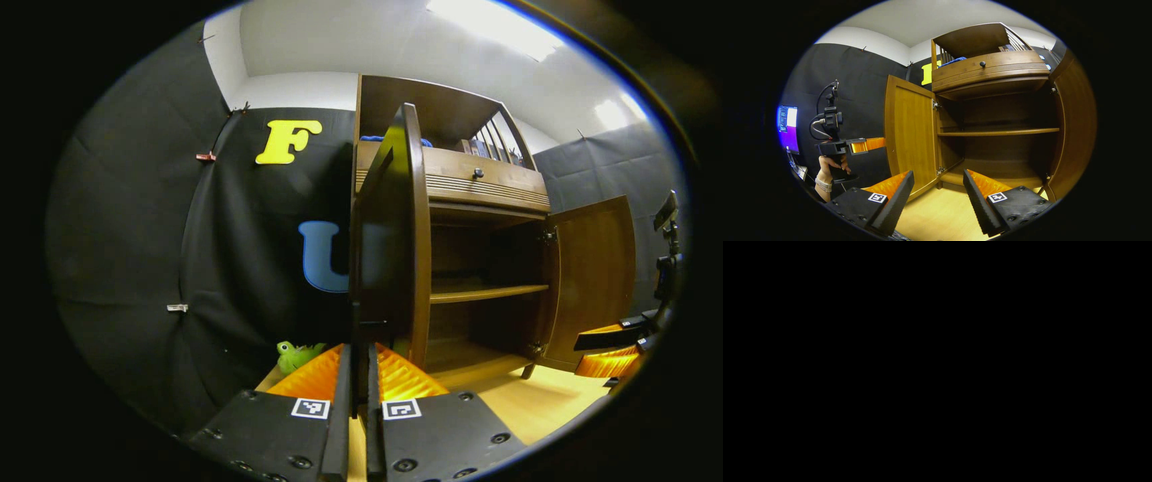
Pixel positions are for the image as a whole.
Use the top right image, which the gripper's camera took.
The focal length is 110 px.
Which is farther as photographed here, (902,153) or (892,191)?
(902,153)

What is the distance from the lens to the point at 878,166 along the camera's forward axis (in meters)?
0.786

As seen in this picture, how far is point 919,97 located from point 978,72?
0.950 feet

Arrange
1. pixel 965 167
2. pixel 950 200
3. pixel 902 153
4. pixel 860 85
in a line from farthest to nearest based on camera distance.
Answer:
pixel 860 85 → pixel 965 167 → pixel 950 200 → pixel 902 153

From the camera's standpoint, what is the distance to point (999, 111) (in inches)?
25.59

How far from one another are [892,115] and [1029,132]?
0.478 m

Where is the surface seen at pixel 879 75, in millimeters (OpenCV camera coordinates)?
(-617, -569, 895)

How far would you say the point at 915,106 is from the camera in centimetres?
41.6

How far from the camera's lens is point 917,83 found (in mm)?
1176

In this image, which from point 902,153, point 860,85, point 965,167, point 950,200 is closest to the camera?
point 902,153

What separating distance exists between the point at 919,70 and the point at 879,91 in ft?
1.926

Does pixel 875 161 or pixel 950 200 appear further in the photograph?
pixel 875 161

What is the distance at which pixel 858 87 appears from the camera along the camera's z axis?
2.340 ft

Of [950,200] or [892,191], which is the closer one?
[892,191]

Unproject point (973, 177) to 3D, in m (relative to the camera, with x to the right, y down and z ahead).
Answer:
(0.044, 0.078, 0.114)

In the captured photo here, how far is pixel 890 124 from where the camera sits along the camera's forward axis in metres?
0.313

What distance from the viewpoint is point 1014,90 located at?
42.2cm

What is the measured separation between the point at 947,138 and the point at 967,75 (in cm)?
39.5

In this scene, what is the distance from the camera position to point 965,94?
576mm

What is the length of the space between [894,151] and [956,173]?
1.358 ft

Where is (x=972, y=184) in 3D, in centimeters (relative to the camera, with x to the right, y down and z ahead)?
(3.8, 7.8, 9.7)

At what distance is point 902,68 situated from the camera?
1.183 metres

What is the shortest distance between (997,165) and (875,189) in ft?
2.492
